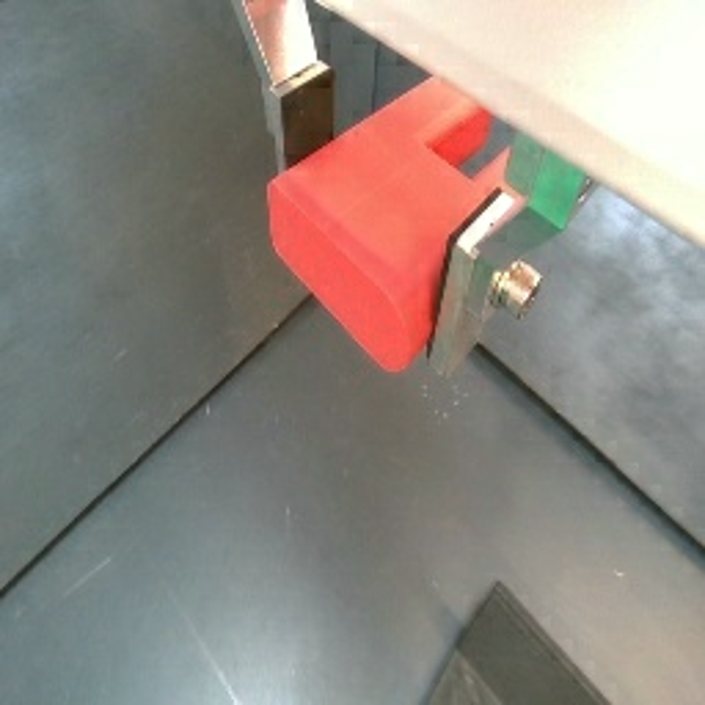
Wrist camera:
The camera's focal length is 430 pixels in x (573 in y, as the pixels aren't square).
### If I'm looking through this camera, how far away is the spot at column 453, row 502, in cm? Digits only.
29.5

### If I'm looking through this camera, how far away is the spot at column 334, row 246, in cm? Digits only.
13.7

### If I'm looking through this camera, how far away is the spot at column 31, row 31, in cm? Digits only.
24.3

### If I'm looking through this camera, how far away is the spot at column 549, row 612, in cm? Digits only.
26.7

### If I'm looking through this camera, how far away is the spot at column 629, row 318, in cm? Digits only.
29.6

